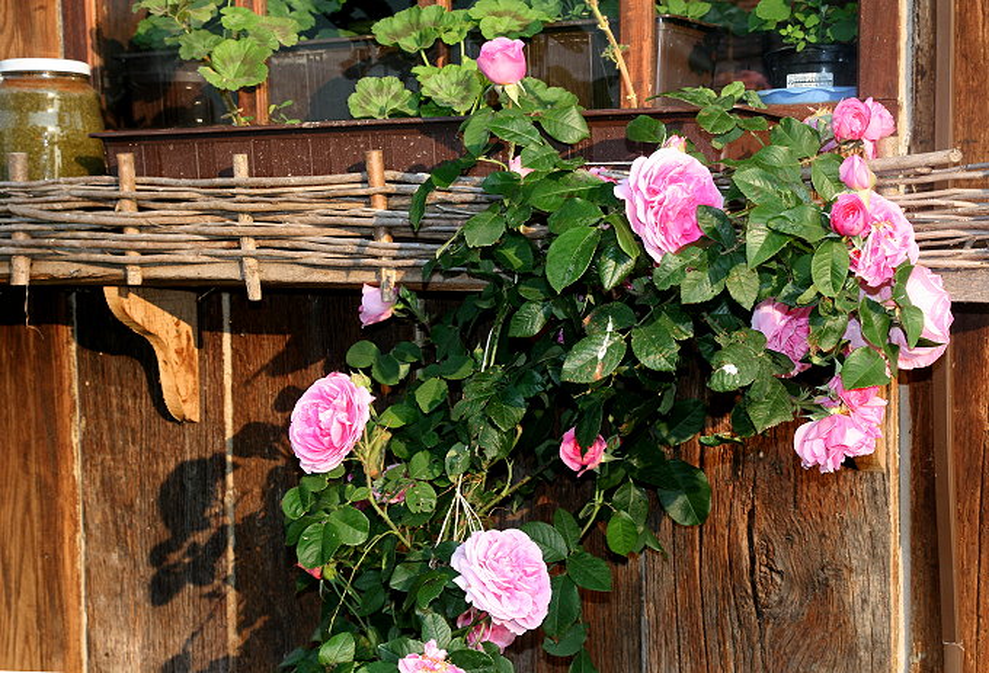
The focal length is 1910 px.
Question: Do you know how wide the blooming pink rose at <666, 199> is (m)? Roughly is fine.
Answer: 0.1 m

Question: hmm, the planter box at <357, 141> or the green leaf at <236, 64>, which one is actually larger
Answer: the planter box

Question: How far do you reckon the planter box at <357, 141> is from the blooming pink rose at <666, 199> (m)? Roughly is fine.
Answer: 0.4 m

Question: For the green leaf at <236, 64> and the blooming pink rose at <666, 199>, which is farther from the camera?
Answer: the green leaf

